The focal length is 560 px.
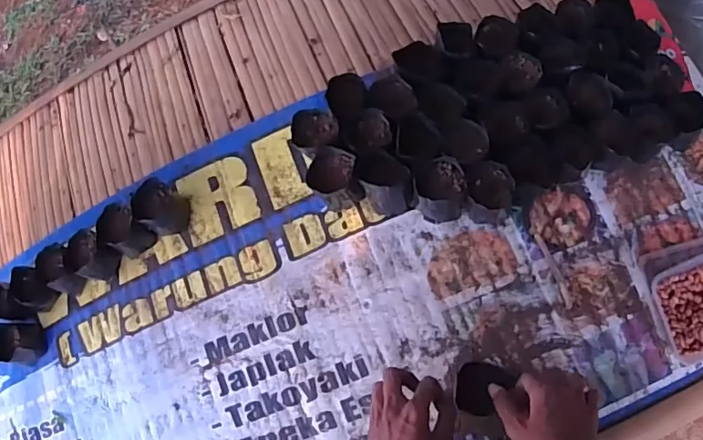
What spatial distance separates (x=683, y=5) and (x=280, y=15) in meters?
0.713

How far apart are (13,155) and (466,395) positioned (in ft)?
2.938

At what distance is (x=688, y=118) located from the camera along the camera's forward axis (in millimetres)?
642

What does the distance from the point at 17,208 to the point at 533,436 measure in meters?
0.893

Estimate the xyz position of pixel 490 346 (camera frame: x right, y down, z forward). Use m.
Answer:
(0.168, 0.151, 0.647)

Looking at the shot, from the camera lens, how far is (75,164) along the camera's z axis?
860mm

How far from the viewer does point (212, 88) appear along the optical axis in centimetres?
84.3

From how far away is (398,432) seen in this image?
51.1 cm

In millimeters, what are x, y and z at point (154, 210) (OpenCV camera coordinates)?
(-262, -19, 717)

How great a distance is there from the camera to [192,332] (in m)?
0.721

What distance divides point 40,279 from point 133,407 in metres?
0.236

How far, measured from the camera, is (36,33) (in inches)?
98.14

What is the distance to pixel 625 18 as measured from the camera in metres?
0.696

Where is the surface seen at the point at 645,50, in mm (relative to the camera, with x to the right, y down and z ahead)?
(401, -253, 682)

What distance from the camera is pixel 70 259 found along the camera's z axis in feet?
2.383

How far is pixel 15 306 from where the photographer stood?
737mm
